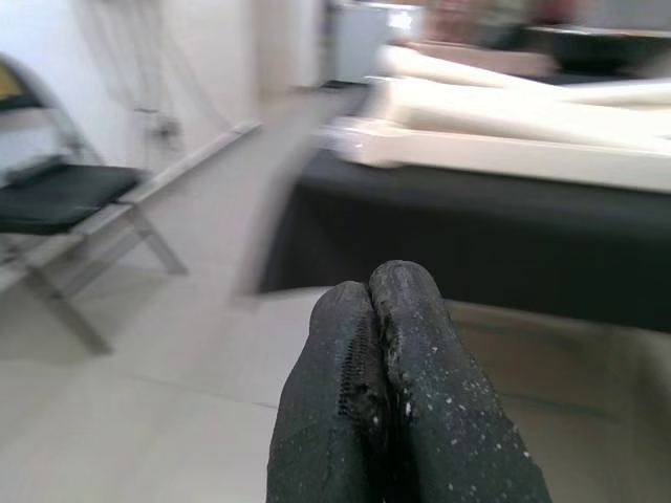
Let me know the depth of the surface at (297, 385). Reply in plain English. From where the picture was taken, the surface at (297, 385) is about 0.065 m away.
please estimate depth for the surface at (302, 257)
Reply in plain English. From where the picture was taken, the surface at (302, 257) is about 0.418 m away.
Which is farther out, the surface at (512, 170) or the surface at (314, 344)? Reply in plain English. Comparing how far the surface at (512, 170) and the surface at (314, 344) are from the camera, the farther is the surface at (512, 170).
